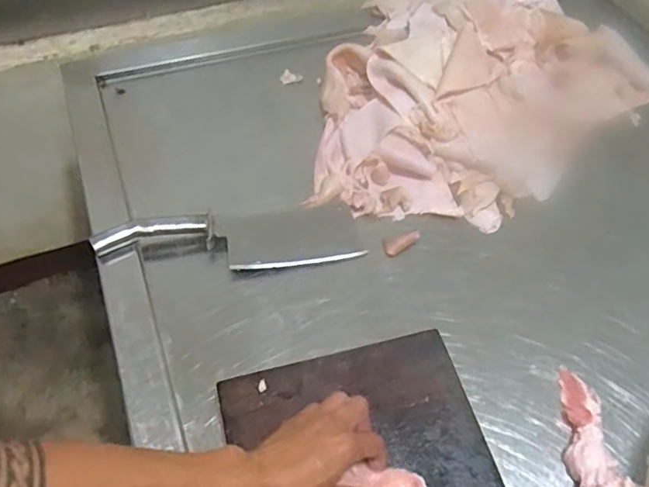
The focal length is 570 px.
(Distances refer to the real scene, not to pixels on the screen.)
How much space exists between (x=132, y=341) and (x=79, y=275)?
1305mm

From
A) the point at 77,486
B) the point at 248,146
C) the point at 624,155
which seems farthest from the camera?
the point at 248,146

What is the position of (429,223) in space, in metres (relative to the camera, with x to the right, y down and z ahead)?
(0.146, -0.027, 0.785)

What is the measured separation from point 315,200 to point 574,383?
1.299 ft

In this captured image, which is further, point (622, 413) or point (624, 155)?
point (624, 155)

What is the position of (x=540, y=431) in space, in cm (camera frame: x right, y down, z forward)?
(23.1, 20.1, 60.8)

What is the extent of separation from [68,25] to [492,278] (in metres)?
1.018

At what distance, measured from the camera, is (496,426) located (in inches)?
24.16

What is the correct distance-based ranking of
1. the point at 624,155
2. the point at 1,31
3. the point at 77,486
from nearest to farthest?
the point at 77,486 < the point at 624,155 < the point at 1,31

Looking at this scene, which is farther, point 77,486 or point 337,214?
point 337,214

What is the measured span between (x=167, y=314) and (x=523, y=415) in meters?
0.425

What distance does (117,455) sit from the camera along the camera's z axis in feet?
1.337

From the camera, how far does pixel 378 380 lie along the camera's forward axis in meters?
0.622

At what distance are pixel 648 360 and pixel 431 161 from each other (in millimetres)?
376

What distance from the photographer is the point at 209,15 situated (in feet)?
4.203

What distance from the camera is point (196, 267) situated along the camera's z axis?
738 mm

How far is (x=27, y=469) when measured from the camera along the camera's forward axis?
360 mm

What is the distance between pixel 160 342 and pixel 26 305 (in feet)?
4.523

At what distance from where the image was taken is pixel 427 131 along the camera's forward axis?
0.804m

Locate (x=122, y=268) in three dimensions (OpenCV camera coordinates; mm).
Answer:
(-258, 32, 732)

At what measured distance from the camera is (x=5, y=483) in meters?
0.352

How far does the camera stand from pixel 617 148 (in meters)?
0.878
